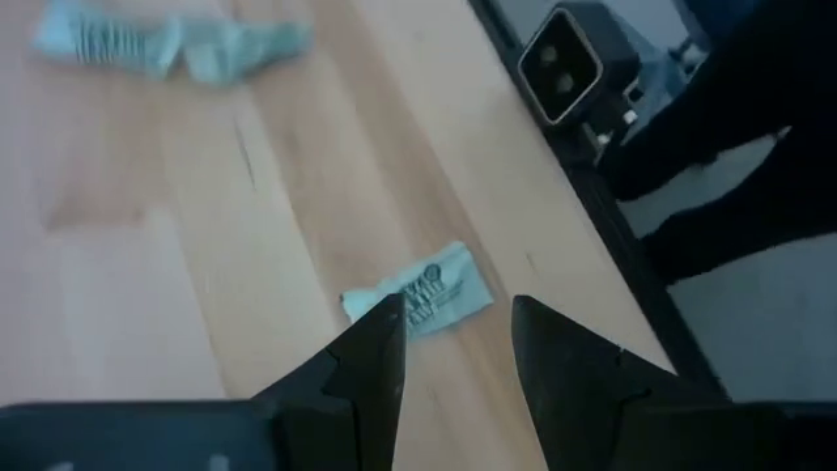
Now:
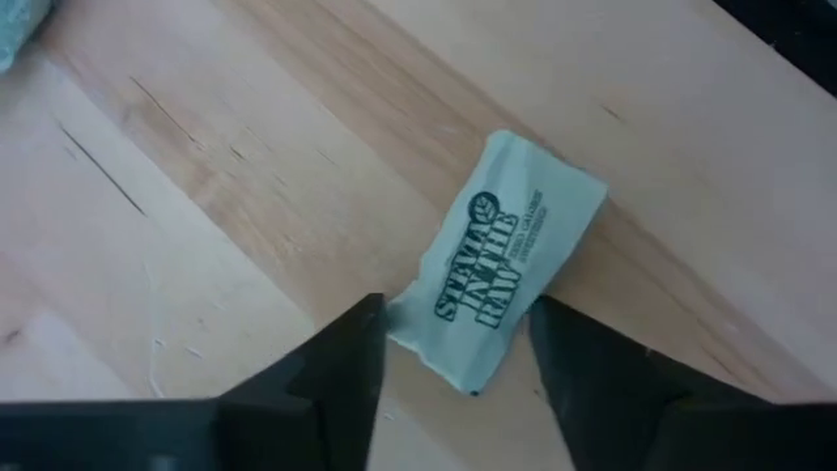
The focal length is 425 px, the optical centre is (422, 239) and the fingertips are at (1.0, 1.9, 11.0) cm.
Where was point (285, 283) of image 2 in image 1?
[317, 262]
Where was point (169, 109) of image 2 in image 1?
[301, 145]
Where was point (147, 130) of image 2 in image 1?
[283, 148]
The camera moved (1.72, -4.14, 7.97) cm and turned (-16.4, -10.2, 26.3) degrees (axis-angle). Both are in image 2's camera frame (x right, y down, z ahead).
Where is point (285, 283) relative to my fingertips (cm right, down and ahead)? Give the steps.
Same point in image 1: (317, 262)
Lens distortion: small
With the camera's turn undone = (317, 262) rotated by (16.4, 10.2, -26.3) degrees = (385, 171)
Disparity in y = 171 - 283 = -112 px
Pixels from centre = 171 - 239 = -68 px
Depth = (focal length * move down - pixels from centre * move ahead) / disparity = (425 * (-4.14) - (-68) * 7.97) / (-112) = (-1759.5 - (-541.96)) / (-112) = -1217.54 / (-112) = 10.9 cm
Right of the camera = (x - centre x) * depth / focal length = (285 - 422) * 10.9 / 425 = -3.5 cm
Down from the camera = (y - centre y) * depth / focal length = (283 - 239) * 10.9 / 425 = 1.1 cm
Offset = (right, down, depth) - fingertips = (-3.5, 1.1, 10.9) - (1.0, 1.9, 11.0) = (-4.5, -0.8, -0.1) cm
Between the fingers? maybe
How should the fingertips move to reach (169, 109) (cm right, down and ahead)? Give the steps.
Same point in image 1: (301, 145)
Lens distortion: small
With the camera's turn undone = (301, 145) rotated by (16.4, 10.2, -26.3) degrees = (312, 69)
Disparity in x = 312 - 169 = 143 px
Pixels from centre = 312 - 422 = -110 px
Depth = (focal length * move right - pixels from centre * move ahead) / disparity = (425 * 1.72 - (-110) * 7.97) / 143 = (731 - (-876.7)) / 143 = 1607.7 / 143 = 11.2 cm
Right of the camera = (x - centre x) * depth / focal length = (169 - 422) * 11.2 / 425 = -6.7 cm
Down from the camera = (y - centre y) * depth / focal length = (109 - 239) * 11.2 / 425 = -3.4 cm
Offset = (right, down, depth) - fingertips = (-6.7, -3.4, 11.2) - (1.0, 1.9, 11.0) = (-7.7, -5.3, 0.2) cm
Between the fingers? no
